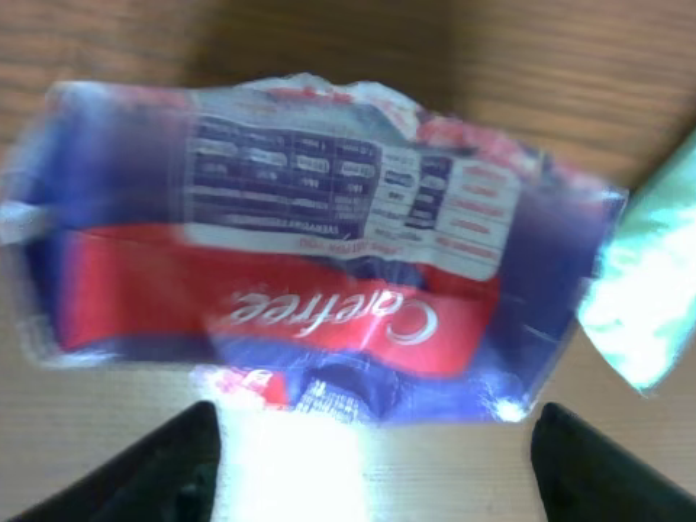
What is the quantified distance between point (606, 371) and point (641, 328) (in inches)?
1.95

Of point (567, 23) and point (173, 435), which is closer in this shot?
point (173, 435)

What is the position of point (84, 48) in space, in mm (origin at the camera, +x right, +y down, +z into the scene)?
(-104, -84, 191)

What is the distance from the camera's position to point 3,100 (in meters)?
0.192

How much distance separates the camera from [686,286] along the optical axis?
0.203 meters

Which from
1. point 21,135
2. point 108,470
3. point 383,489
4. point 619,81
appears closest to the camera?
point 108,470

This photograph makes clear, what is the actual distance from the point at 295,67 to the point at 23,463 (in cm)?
21.8

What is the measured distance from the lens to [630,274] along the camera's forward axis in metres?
0.199

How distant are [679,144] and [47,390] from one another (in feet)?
1.061

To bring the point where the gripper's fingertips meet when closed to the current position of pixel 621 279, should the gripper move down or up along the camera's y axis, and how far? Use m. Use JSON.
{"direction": "up", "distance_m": 0.026}

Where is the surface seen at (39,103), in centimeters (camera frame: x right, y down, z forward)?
(-12.3, -6.3, 19.4)

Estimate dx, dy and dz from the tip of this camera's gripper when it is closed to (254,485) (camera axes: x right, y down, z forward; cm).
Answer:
(-5.1, 7.9, 14.4)

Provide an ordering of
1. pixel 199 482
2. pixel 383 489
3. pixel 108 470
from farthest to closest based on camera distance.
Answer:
1. pixel 383 489
2. pixel 199 482
3. pixel 108 470

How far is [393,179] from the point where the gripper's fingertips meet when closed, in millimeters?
57

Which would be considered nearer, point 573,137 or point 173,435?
point 173,435

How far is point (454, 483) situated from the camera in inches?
9.94

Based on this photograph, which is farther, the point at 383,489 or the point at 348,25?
the point at 383,489

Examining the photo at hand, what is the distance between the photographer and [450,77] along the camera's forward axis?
20.7 centimetres

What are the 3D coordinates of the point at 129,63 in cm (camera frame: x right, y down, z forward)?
(-8.8, -8.0, 19.4)

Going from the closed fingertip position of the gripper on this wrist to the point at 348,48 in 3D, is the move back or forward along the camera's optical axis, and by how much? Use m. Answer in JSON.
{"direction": "forward", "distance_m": 0.106}

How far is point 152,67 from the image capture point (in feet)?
0.639

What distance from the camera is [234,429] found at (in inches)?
9.13

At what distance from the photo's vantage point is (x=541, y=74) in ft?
0.692

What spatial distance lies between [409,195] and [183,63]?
0.133 m

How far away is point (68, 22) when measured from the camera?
0.188 metres

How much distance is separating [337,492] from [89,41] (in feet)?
0.774

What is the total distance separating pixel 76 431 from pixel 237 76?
0.177 m
